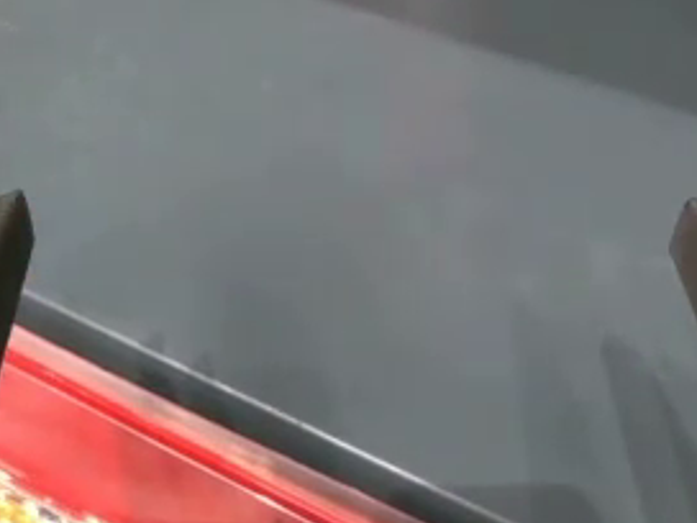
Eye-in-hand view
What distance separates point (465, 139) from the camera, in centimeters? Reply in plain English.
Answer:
The z-distance from the camera to point (465, 139) is 23.3 cm.
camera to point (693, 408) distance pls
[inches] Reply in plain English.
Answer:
The camera sees point (693, 408) at a depth of 7.4 in.
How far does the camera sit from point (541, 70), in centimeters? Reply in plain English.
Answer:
Measured from the camera, point (541, 70) is 25.2 cm away.
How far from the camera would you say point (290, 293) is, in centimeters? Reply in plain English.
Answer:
From the viewpoint of this photo, point (290, 293) is 19.8 cm away.
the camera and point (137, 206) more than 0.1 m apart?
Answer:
Yep.
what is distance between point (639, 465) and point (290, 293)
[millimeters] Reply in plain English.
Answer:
Point (290, 293) lies at a distance from point (639, 465) of about 84 mm.
